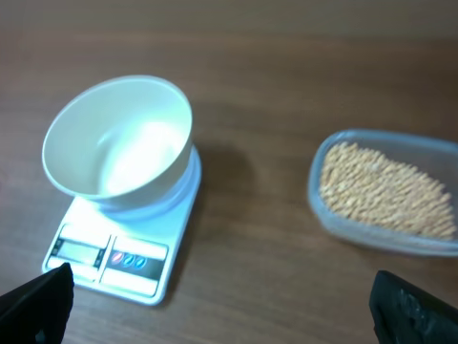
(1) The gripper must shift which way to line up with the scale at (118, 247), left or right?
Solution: left
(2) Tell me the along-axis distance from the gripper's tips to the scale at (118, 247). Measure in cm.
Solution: approximately 21.0 cm
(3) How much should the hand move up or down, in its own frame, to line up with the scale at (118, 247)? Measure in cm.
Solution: 15.2 cm down
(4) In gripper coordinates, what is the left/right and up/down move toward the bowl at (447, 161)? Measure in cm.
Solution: 22.7 cm right, then 4.8 cm down
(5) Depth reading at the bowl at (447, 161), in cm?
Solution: approximately 31.1 cm
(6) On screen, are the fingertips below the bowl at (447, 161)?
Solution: yes
